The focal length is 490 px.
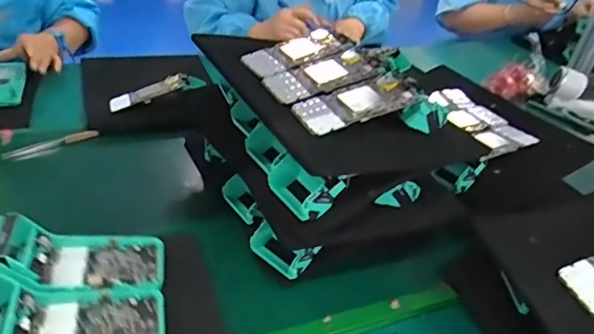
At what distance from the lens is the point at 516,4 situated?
1.411 m

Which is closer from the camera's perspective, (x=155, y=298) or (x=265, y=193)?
(x=155, y=298)

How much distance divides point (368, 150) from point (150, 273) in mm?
270

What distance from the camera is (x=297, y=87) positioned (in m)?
0.572

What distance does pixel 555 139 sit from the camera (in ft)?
2.533

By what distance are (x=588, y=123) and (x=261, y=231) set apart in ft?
2.668

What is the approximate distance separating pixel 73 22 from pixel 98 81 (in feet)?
0.907

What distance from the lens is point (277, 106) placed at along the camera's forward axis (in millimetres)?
548

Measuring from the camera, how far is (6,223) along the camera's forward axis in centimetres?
48.4

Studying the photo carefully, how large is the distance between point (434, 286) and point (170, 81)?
1.860 feet

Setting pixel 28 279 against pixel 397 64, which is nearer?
pixel 28 279

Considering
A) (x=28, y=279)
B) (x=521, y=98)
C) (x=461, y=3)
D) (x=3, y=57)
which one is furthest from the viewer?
(x=461, y=3)

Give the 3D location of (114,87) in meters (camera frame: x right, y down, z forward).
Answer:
(-0.335, -0.145, 0.884)

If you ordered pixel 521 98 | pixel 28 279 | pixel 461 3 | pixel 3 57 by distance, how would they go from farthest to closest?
pixel 461 3
pixel 521 98
pixel 3 57
pixel 28 279

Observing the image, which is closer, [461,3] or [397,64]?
[397,64]

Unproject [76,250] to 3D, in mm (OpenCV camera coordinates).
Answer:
(-248, 93, 531)

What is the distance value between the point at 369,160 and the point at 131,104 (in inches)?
19.25

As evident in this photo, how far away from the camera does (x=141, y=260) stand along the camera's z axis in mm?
535

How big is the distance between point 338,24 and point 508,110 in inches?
18.47

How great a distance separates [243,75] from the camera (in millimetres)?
606

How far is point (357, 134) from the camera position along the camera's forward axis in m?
0.527

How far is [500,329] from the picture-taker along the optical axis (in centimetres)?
54.0

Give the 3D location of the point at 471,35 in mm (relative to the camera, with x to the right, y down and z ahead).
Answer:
(537, -402, 1550)
